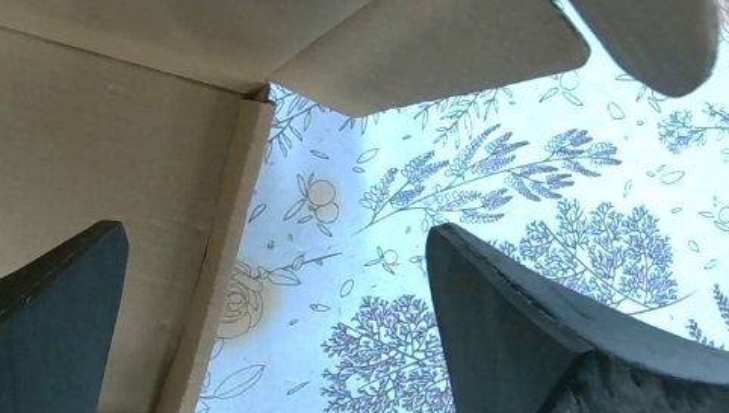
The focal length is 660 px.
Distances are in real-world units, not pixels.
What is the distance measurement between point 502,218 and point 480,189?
1.5 centimetres

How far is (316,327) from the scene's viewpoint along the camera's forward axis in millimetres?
249

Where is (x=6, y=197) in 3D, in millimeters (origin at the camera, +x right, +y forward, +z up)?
(-119, 205, 3)

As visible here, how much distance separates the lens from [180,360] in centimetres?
22.2

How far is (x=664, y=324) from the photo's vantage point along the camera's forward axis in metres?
0.30

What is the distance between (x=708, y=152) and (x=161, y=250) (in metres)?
0.22

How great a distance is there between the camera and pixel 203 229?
227 millimetres

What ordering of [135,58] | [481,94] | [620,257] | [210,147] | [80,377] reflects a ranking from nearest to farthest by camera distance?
[80,377] → [135,58] → [210,147] → [481,94] → [620,257]

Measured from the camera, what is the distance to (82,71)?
205mm

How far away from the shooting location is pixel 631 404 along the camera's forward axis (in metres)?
0.07

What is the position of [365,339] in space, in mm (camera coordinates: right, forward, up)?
(-1, 255, -50)

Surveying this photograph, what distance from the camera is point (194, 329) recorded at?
0.22 metres

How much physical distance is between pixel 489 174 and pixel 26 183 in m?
0.17

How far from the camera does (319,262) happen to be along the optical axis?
0.801 ft

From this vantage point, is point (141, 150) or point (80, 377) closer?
point (80, 377)

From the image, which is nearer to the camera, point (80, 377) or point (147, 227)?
point (80, 377)

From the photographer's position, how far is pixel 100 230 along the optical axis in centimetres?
13.2

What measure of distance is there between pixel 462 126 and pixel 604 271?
3.46 inches

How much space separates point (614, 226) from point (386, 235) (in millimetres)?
97

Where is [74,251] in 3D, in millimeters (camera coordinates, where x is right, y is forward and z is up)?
(-54, 117, -9)

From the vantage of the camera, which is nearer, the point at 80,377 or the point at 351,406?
the point at 80,377

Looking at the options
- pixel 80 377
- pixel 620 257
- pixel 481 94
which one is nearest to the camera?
pixel 80 377

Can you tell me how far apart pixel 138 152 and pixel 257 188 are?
0.144ft
